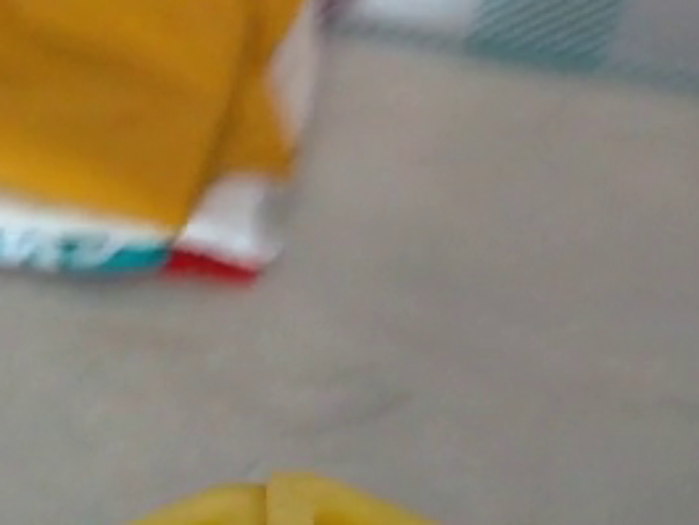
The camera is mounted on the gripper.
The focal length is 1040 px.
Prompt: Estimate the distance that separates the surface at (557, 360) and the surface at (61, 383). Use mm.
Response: Roughly 238 mm in a straight line.

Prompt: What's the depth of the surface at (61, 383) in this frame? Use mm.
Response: Roughly 470 mm.

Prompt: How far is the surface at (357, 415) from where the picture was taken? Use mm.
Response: Depth: 488 mm.

